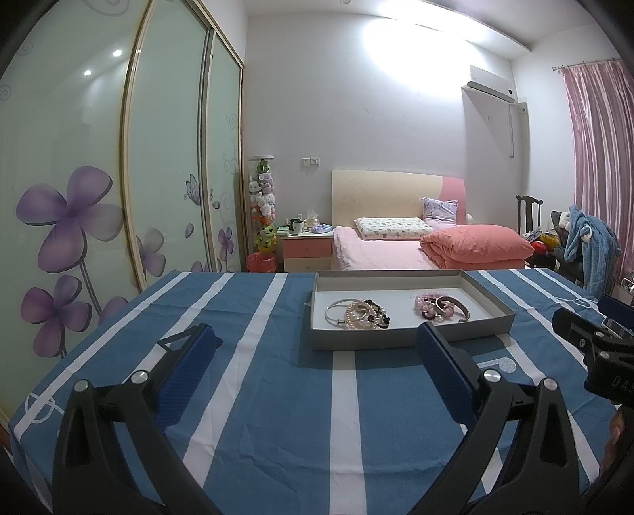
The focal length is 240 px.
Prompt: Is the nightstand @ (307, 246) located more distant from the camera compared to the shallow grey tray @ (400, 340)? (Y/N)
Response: Y

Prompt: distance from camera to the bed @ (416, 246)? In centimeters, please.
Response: 179 cm from the camera.

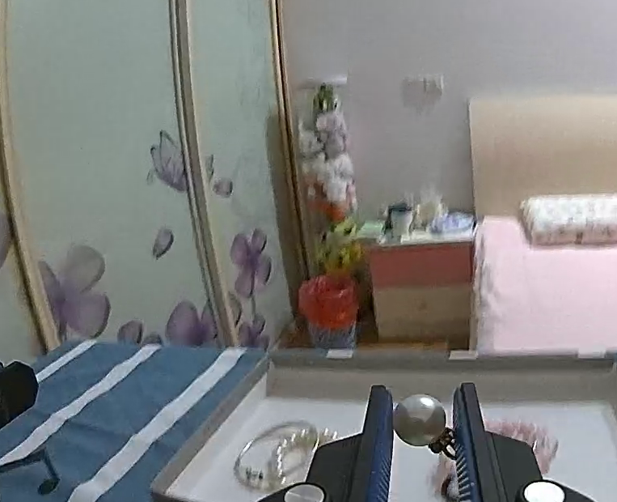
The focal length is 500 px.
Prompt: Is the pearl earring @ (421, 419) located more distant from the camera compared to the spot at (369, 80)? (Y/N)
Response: N

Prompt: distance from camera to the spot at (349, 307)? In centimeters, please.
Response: 215 cm from the camera.

